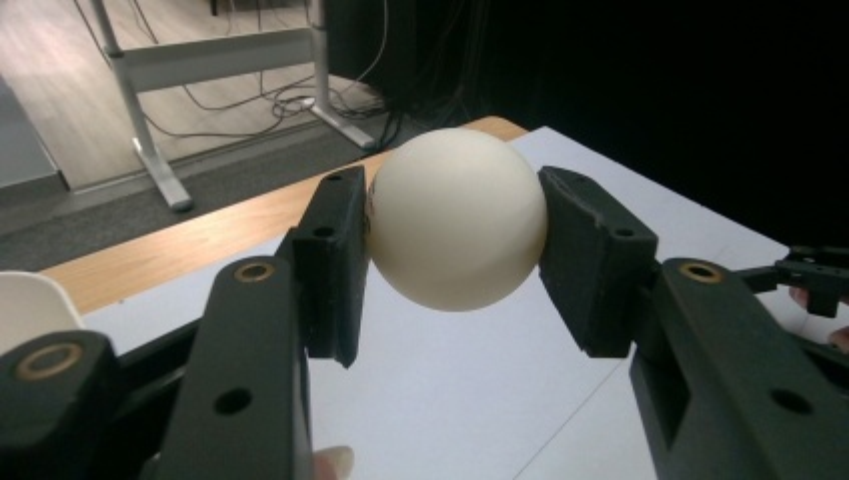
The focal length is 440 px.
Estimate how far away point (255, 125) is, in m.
2.010
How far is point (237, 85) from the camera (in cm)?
232.0
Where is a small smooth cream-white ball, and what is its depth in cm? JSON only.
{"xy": [457, 219], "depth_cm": 10.0}
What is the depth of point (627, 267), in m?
0.082
